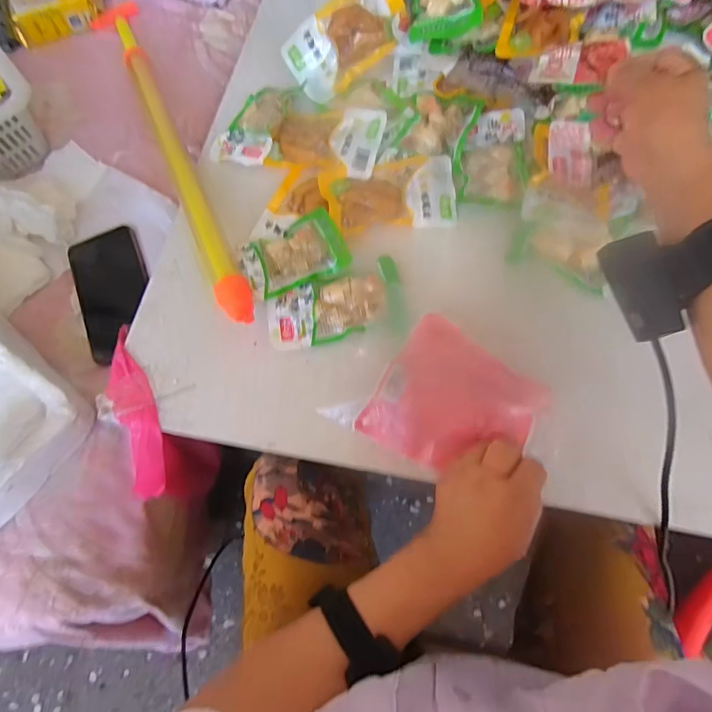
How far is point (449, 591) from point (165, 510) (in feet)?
1.035

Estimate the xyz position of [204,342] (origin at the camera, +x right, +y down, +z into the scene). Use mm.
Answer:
(-144, -13, 438)

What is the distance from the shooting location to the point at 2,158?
1.810ft

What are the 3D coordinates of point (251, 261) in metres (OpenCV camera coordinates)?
(-0.102, -0.092, 0.449)

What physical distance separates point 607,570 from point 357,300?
1.140 feet

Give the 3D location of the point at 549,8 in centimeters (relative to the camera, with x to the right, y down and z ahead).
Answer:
(20.1, -36.1, 47.8)

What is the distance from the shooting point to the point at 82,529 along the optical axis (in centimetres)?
43.0

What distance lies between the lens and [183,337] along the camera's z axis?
43.9cm

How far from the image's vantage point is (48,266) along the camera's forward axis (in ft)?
1.732

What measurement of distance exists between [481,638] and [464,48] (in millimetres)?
827

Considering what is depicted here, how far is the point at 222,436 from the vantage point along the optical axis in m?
0.406

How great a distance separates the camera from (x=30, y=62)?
2.177 ft

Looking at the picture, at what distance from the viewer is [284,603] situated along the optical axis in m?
0.377

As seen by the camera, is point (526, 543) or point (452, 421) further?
point (452, 421)

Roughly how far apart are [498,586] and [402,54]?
783mm

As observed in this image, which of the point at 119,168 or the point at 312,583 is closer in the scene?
the point at 312,583

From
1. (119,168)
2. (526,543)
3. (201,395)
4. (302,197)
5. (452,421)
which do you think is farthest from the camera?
(119,168)

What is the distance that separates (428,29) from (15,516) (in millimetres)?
641

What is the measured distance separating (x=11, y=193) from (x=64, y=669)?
73.4 centimetres

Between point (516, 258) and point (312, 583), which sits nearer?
point (312, 583)

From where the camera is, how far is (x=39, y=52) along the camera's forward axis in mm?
659

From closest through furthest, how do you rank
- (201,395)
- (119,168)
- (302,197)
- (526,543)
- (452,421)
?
(526,543) → (452,421) → (201,395) → (302,197) → (119,168)

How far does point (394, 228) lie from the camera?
1.530 feet
